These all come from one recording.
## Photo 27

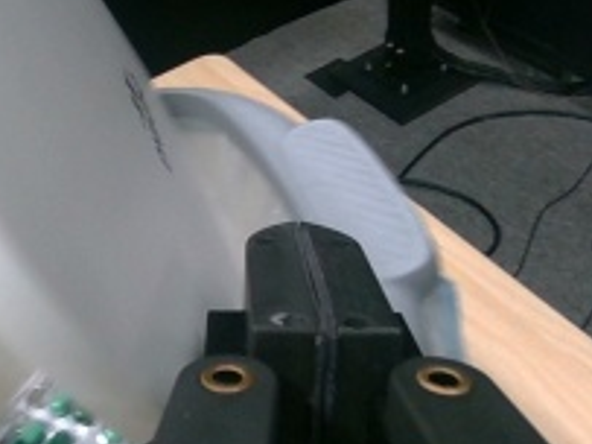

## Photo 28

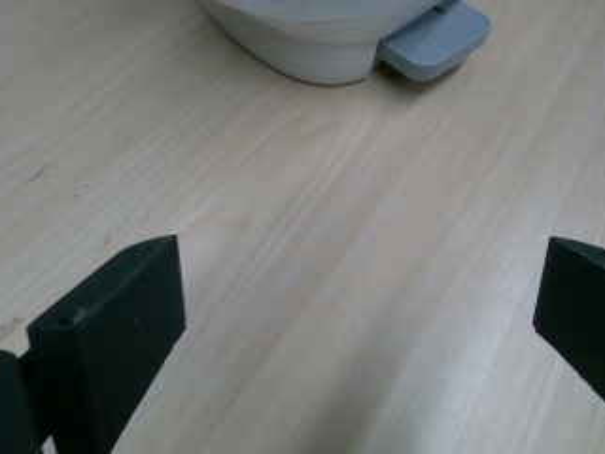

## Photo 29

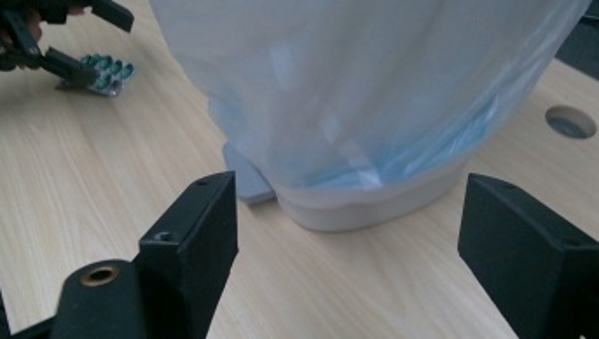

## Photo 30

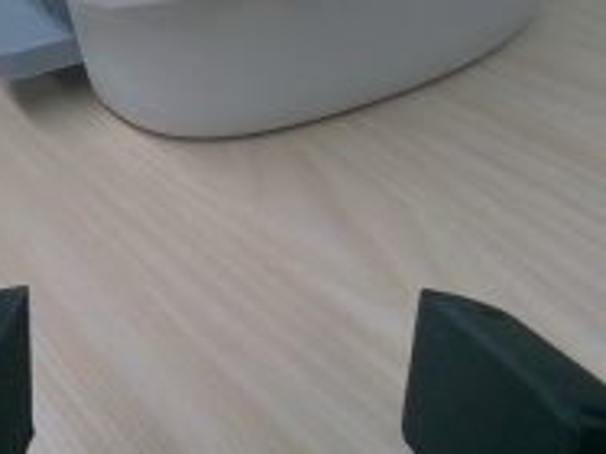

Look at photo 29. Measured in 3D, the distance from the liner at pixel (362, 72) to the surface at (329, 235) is 0.18 m.
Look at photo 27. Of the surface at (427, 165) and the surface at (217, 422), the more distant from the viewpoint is the surface at (427, 165).
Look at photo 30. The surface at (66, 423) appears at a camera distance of 0.17 m.
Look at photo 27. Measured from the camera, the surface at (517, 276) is 1.36 m away.
